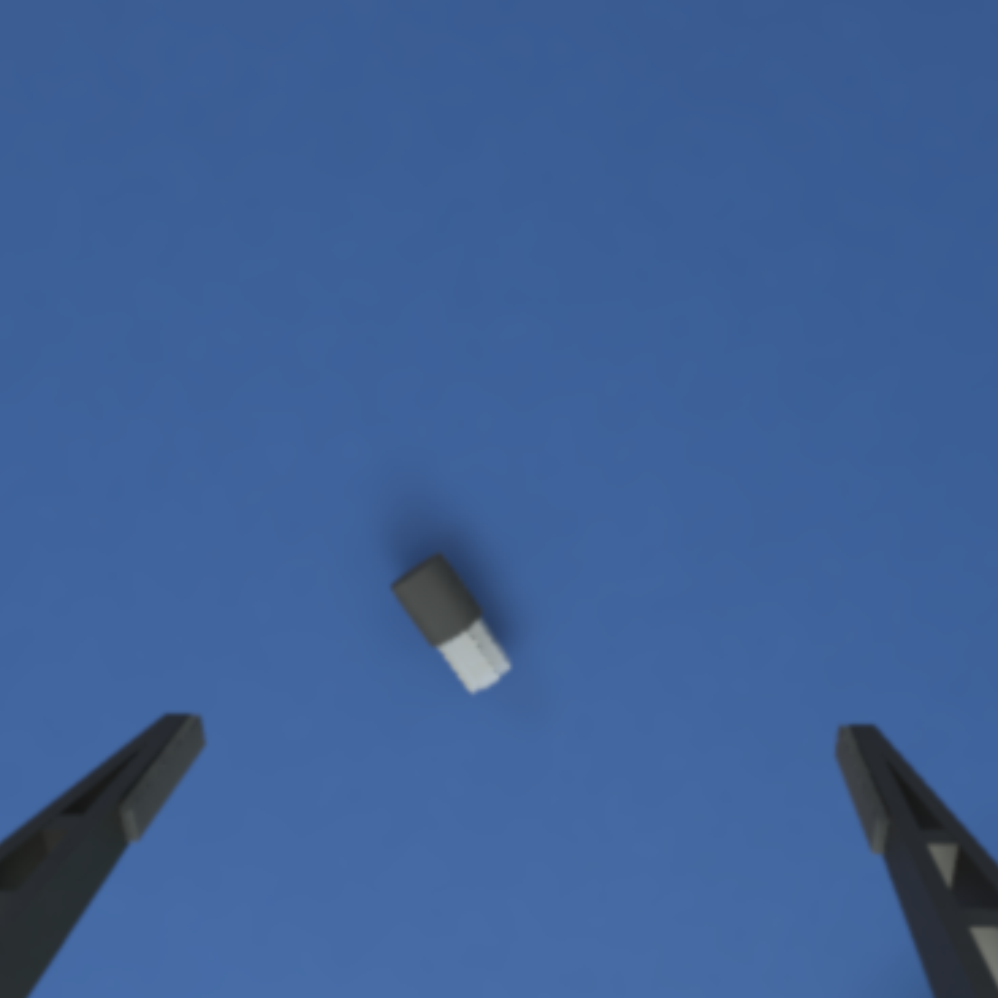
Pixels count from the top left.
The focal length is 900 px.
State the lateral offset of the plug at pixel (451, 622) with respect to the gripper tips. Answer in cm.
Best guess: 2.8 cm to the left.

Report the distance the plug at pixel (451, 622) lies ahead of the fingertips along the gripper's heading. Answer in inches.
Something like 4.1 in.

